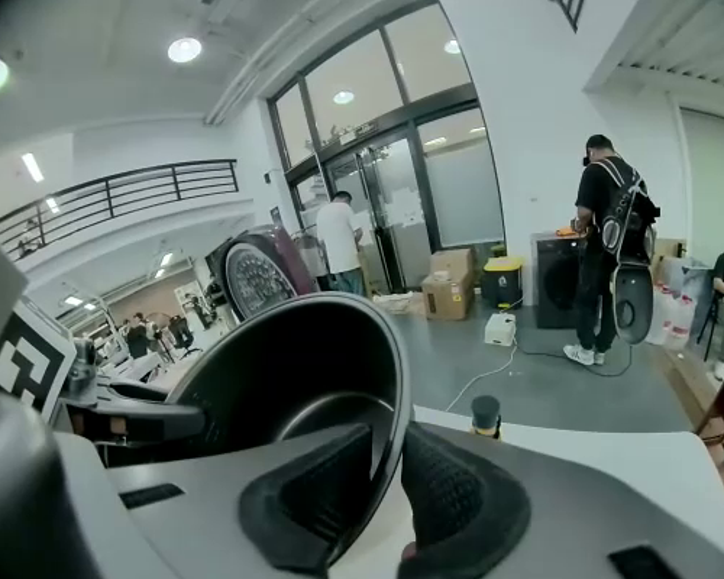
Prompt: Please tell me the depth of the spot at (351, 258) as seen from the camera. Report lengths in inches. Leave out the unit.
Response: 94.2

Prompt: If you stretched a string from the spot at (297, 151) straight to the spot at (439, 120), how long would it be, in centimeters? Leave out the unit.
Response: 256.7

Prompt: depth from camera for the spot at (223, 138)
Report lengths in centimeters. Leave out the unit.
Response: 402.8

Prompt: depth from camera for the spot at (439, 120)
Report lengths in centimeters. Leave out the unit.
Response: 238.4

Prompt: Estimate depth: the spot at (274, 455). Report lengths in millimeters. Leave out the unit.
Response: 69

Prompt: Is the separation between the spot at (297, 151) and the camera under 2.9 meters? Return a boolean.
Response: False

